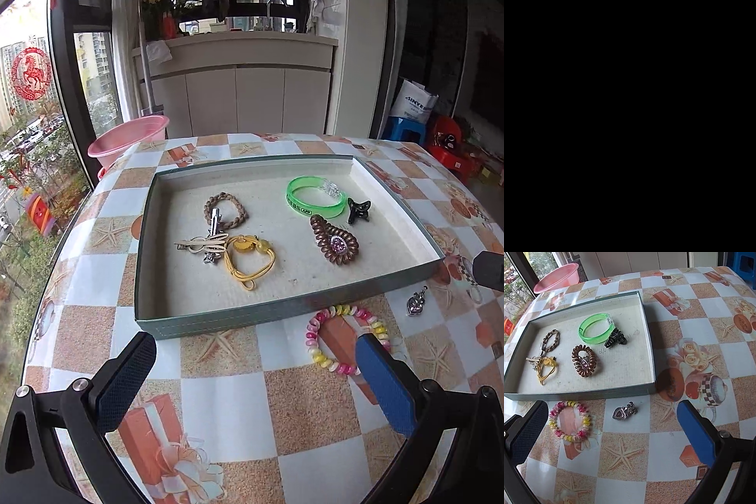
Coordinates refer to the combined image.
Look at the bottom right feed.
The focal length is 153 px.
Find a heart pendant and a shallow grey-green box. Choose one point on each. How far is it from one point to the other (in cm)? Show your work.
Heart pendant: at (625, 411), depth ≈ 19.4 cm
Shallow grey-green box: at (576, 395), depth ≈ 20.8 cm
Difference across the image ≈ 7.0 cm
Depth difference = 20.8 − 19.4 = 1.4 cm
Total distance = √(difference across the image² + depth difference²) = √(7.0² + 1.4²) = 7.1 cm
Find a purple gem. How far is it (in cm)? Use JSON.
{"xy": [584, 364], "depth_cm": 24.9}
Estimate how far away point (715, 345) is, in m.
0.213
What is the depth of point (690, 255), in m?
1.045
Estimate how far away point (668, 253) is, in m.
1.120
